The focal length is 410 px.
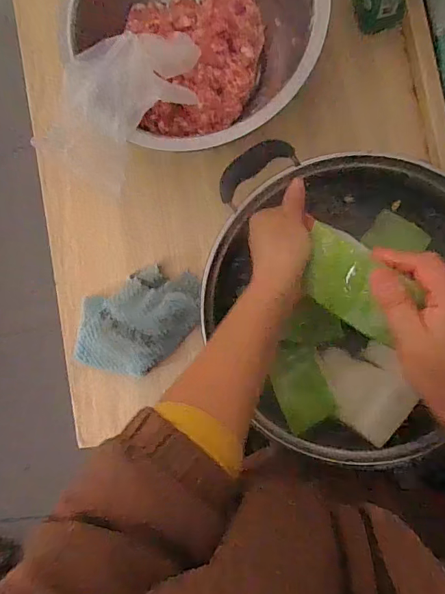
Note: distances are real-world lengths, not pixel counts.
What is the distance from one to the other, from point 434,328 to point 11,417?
1.712 m

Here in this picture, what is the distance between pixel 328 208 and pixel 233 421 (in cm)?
24.3

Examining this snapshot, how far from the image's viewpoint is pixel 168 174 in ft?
1.638

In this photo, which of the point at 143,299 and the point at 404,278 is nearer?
the point at 404,278

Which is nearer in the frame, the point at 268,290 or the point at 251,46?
the point at 268,290

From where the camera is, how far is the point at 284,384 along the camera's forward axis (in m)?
0.384

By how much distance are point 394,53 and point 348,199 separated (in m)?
0.218

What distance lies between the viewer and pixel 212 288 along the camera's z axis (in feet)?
1.250

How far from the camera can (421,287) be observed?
26.8cm

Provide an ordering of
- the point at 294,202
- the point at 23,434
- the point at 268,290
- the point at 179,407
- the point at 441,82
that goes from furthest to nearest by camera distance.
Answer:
the point at 23,434 → the point at 441,82 → the point at 294,202 → the point at 268,290 → the point at 179,407

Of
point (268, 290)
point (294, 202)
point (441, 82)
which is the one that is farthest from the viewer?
point (441, 82)

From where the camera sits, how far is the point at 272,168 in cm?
38.7

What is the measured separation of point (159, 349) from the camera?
1.534 ft

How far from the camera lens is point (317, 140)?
0.516m

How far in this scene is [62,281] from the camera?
0.521 m

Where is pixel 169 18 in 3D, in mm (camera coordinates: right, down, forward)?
(-62, -323, 474)

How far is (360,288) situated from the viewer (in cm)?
30.9

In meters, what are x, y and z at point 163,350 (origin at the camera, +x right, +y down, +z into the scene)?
(-0.067, 0.061, 0.468)

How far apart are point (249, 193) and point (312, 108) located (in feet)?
0.686

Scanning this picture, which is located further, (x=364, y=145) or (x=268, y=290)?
(x=364, y=145)

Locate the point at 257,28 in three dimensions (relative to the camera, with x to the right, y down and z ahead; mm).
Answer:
(41, -314, 477)

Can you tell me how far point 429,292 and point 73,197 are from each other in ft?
1.424

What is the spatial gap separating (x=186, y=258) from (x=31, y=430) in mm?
1432
